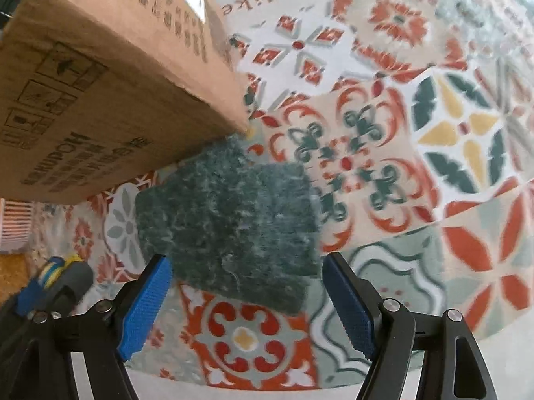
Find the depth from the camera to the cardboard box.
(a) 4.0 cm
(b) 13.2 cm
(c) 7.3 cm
(c)

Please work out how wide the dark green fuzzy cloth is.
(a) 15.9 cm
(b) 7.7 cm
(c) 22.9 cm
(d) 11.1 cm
(b)

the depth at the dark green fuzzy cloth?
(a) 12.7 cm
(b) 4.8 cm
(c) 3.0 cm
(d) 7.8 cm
(a)

